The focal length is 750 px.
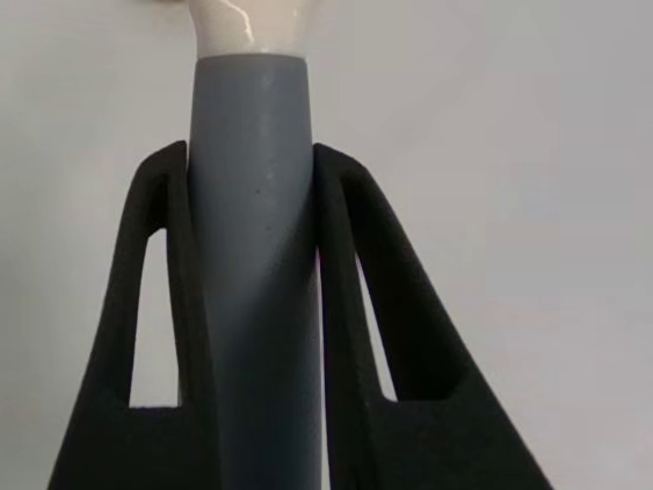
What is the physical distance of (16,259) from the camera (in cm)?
27.1

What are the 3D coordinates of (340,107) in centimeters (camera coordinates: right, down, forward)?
(0.4, -5.4, 29.7)

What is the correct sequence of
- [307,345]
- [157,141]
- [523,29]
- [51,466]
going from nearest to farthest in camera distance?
1. [307,345]
2. [51,466]
3. [157,141]
4. [523,29]

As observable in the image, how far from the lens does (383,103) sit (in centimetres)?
30.0

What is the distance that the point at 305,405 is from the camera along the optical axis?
0.367 ft

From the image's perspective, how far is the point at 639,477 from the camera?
0.918 ft

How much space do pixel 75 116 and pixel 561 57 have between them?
0.19 meters

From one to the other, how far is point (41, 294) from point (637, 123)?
23.7 cm

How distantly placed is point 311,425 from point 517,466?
4.4 centimetres

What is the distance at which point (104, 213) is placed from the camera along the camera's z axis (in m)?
0.28

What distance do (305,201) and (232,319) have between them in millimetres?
21

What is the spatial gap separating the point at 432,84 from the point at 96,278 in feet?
0.50

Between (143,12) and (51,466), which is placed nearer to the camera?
(51,466)

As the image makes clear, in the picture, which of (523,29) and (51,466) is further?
(523,29)

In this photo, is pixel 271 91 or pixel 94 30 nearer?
pixel 271 91

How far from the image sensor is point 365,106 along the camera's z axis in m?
0.30

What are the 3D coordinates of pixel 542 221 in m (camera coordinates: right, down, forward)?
(0.078, -0.009, 0.296)

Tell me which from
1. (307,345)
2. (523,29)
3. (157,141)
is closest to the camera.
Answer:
(307,345)

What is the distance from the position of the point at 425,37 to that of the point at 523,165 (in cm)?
6.4

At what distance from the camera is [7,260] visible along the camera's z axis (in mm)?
271

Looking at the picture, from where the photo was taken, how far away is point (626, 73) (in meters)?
0.31

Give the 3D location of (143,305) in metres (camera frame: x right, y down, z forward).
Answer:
(-0.068, 0.023, 0.272)

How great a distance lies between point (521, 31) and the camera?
0.31 meters
